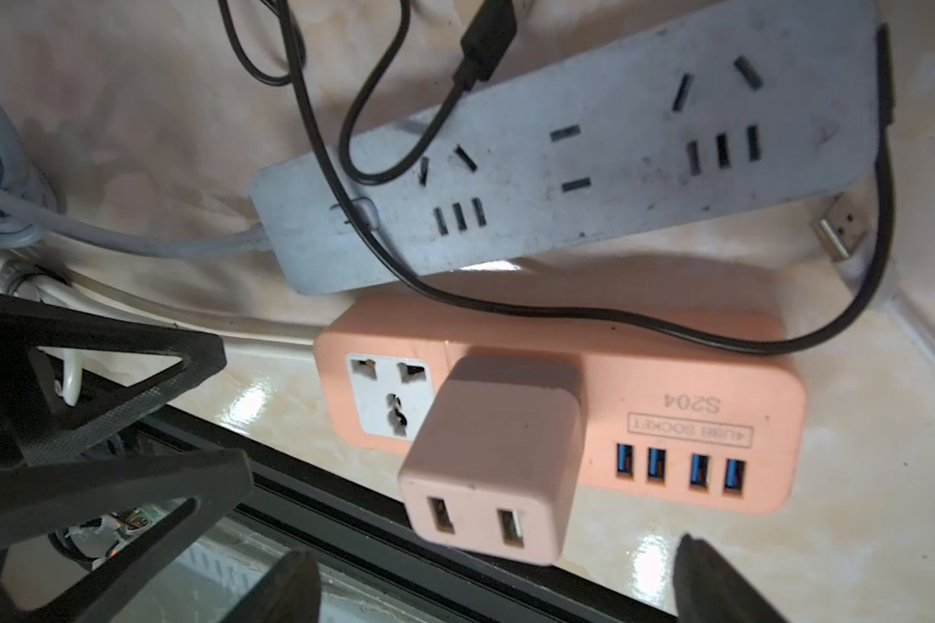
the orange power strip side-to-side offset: right: 6 cm
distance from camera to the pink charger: 11 cm
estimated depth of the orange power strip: 14 cm
